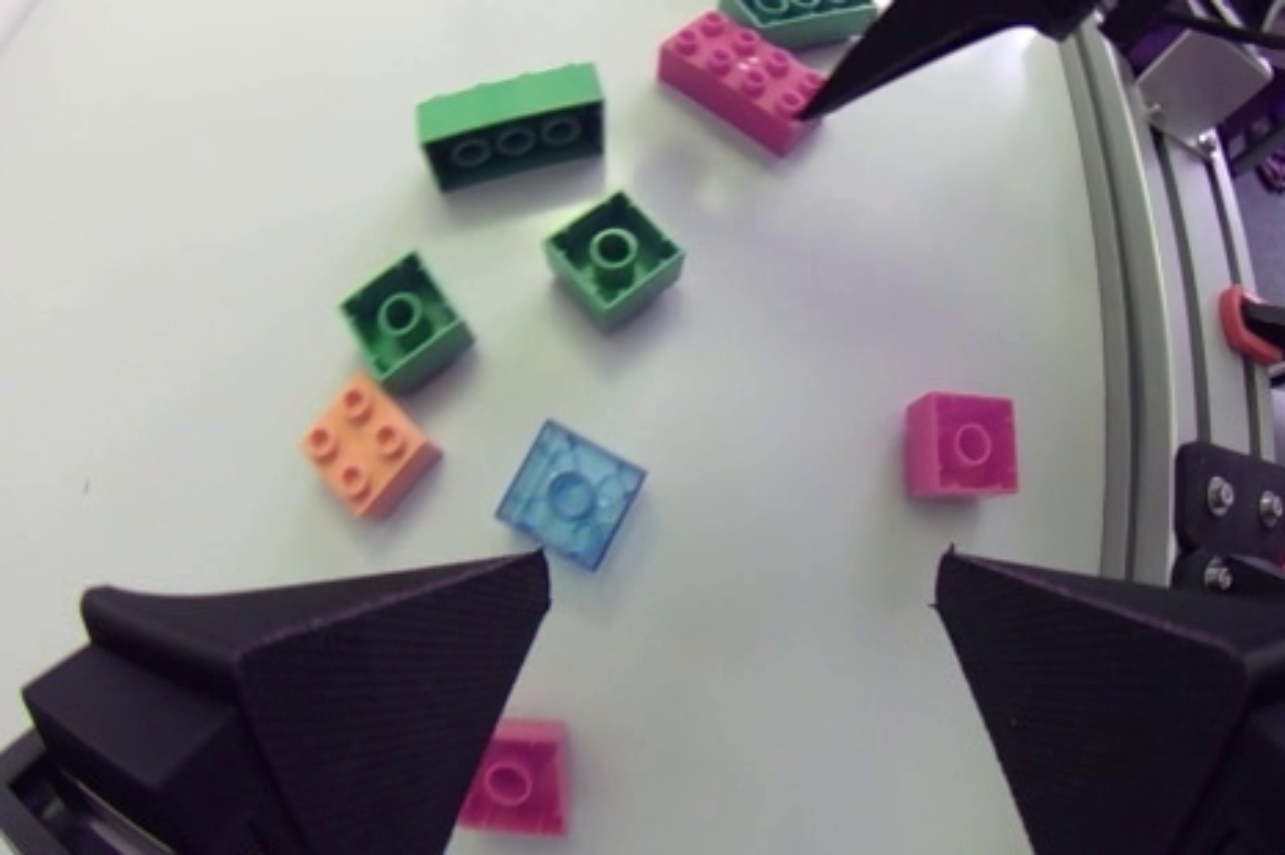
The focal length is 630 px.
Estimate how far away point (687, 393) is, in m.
0.20
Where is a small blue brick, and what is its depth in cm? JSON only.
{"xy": [574, 489], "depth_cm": 16.7}
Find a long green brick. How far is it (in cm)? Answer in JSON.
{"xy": [511, 125], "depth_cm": 18.5}
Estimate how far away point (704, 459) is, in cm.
19.2
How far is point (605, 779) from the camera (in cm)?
16.3
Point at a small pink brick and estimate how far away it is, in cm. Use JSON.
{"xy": [519, 795], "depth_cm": 13.9}
